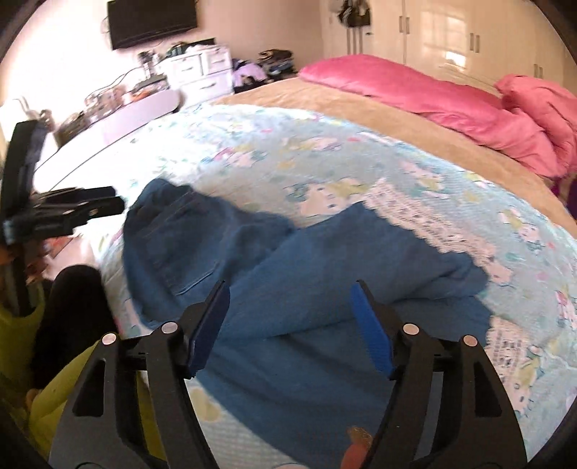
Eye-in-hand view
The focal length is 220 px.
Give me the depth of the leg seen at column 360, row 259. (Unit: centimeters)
Roughly 20.0 cm.
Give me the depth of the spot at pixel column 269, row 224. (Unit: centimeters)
Roughly 25.8 cm.
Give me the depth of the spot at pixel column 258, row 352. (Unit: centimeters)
Roughly 15.7 cm.
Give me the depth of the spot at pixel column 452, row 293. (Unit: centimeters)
Roughly 17.3 cm.
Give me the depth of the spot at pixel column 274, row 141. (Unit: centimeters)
Roughly 46.2 cm.
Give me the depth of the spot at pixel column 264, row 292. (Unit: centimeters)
Roughly 19.4 cm.
